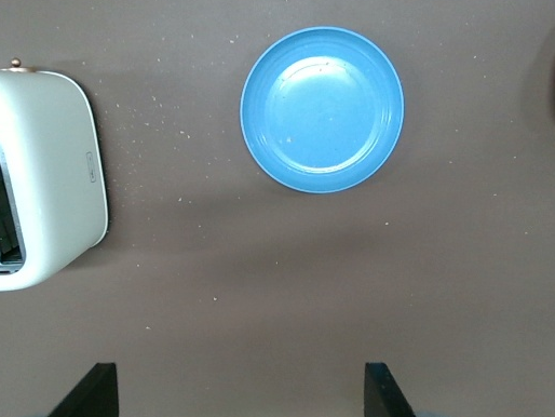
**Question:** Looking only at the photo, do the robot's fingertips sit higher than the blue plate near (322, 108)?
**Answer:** no

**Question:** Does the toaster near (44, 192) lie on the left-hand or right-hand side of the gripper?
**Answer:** left

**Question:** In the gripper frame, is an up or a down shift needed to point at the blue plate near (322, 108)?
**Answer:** up

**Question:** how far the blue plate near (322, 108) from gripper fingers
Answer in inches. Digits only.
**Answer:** 16

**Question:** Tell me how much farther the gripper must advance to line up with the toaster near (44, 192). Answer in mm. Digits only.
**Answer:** 260

